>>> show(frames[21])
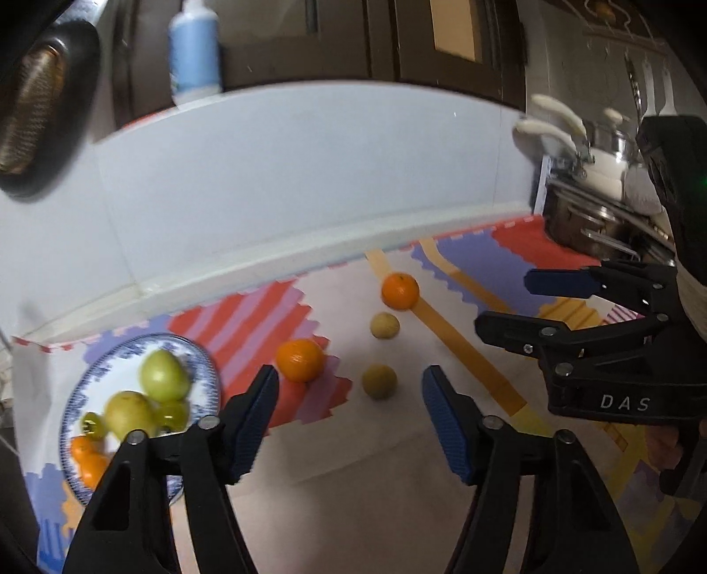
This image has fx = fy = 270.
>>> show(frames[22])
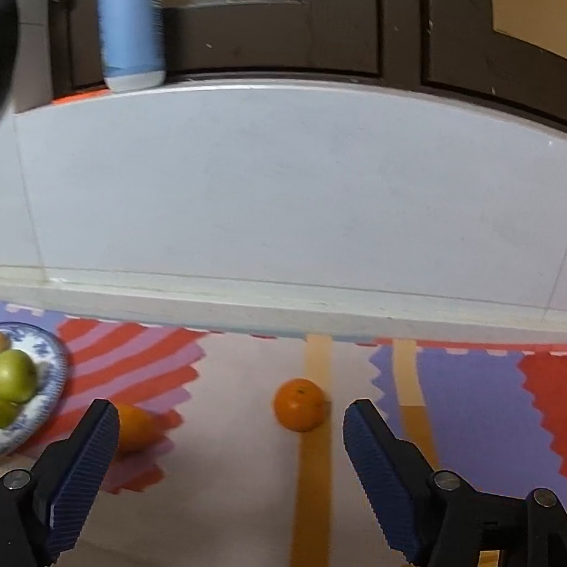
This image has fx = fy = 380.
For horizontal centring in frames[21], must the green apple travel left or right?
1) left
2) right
2

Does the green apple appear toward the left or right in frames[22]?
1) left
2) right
1

